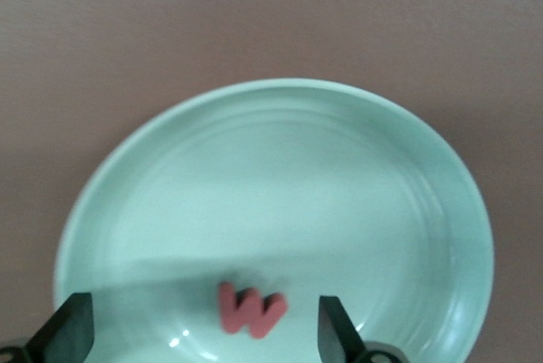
### How far away from the fingertips is the green plate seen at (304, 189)? Give it in mm. Leave out the unit.
69

